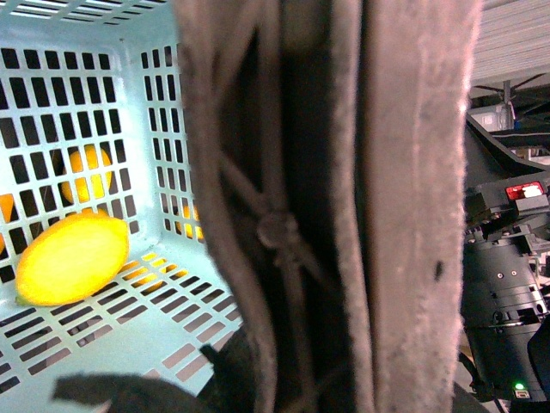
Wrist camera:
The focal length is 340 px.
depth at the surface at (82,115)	29.6 cm
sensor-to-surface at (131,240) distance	34.9 cm
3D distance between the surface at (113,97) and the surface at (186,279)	17.9 cm
